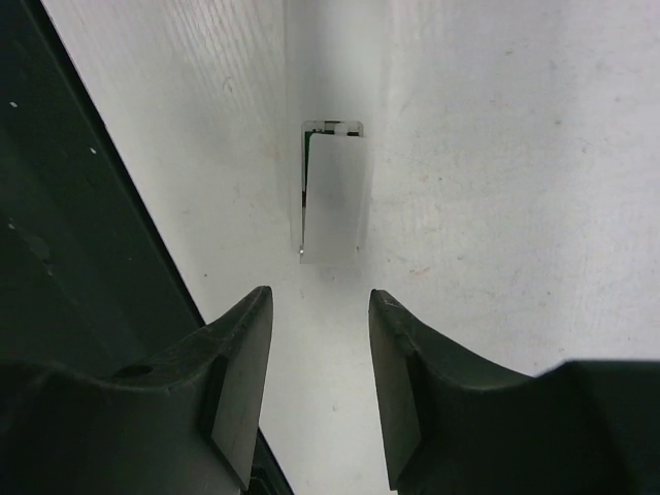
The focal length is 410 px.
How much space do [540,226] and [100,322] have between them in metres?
0.248

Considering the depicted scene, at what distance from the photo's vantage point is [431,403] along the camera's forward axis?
2.54 inches

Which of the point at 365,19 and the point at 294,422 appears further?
the point at 294,422

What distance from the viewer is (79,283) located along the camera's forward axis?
219 mm

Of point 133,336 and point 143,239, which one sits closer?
point 143,239

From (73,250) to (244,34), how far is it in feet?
0.459

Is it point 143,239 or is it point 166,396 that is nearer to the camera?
point 166,396

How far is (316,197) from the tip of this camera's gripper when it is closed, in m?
0.045

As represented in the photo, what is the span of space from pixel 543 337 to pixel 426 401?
214 millimetres

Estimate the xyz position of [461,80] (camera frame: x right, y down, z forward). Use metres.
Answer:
(0.055, -0.068, 0.167)

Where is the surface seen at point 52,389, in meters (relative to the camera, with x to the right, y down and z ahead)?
(-0.024, 0.012, 0.035)

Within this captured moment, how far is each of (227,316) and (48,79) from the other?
5.34 inches

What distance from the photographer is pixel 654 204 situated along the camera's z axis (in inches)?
7.78

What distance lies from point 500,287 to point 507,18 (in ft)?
0.437

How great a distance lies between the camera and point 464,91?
0.169m

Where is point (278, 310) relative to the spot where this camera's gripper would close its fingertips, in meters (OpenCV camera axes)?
(-0.025, 0.018, 0.083)

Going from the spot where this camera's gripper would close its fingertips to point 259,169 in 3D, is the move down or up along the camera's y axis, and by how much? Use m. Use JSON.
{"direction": "up", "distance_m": 0.054}

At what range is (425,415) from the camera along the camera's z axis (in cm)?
6.8

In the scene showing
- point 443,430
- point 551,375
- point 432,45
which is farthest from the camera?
point 432,45

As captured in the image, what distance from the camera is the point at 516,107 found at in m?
0.173

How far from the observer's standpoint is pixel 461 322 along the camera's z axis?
0.779ft

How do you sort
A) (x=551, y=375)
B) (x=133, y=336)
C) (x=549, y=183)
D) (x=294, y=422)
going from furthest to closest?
(x=294, y=422)
(x=133, y=336)
(x=549, y=183)
(x=551, y=375)

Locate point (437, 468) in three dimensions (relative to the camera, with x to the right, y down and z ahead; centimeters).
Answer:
(1.8, 3.7, 6.7)

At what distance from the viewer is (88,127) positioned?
0.579 feet

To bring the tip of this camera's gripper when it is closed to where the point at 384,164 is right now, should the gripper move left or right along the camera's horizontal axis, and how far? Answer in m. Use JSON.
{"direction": "right", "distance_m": 0.029}

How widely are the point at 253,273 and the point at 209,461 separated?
0.151 m

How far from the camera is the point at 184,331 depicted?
240mm
